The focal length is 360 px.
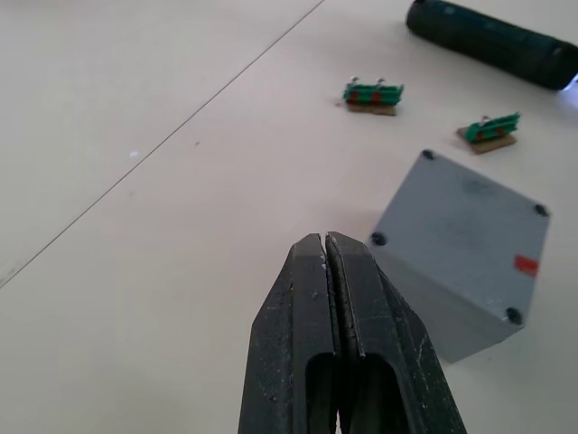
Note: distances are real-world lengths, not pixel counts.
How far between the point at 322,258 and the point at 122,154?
215 mm

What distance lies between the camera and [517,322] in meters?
0.142

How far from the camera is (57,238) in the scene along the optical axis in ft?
0.666

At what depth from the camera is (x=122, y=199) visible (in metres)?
0.223

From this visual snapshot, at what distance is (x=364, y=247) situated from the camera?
8.0cm

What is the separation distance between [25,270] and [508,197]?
0.854 ft

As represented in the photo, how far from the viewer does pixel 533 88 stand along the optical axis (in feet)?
1.133

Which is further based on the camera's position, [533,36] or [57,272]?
[533,36]

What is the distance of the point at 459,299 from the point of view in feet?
0.489

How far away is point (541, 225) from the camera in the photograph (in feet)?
0.573

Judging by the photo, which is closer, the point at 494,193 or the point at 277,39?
the point at 494,193

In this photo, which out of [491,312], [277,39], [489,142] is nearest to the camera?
[491,312]

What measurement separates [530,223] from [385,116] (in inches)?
6.17

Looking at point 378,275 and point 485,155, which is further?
point 485,155

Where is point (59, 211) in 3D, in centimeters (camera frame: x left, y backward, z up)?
(14.1, -21.4, 0.3)

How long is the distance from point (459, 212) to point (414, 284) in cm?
4.6

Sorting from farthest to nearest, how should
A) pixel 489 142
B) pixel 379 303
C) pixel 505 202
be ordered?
pixel 489 142
pixel 505 202
pixel 379 303

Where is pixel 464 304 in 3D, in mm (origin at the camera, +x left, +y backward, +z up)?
(-74, -149, -37)

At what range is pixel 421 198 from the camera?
0.572ft

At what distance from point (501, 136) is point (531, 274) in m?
0.173

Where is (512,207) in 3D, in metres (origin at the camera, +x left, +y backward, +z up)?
(-0.114, -0.179, 0.005)

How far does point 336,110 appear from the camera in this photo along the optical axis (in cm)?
29.5
